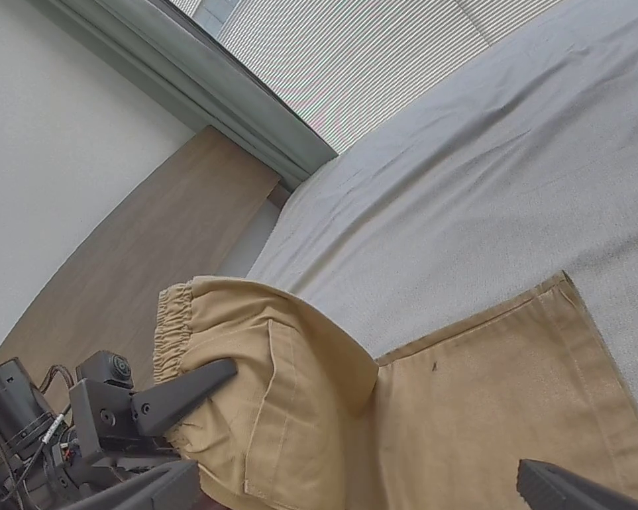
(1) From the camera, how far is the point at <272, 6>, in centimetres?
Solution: I'd say 113.5 cm.
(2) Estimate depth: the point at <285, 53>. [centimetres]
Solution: I'd say 124.3 cm.
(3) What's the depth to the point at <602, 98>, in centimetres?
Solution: I'd estimate 33.4 cm.
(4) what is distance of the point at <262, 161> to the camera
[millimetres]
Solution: Estimated at 1490 mm.
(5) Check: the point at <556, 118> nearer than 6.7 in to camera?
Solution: no
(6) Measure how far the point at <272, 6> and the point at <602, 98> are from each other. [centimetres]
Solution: Best guess: 119.5 cm.
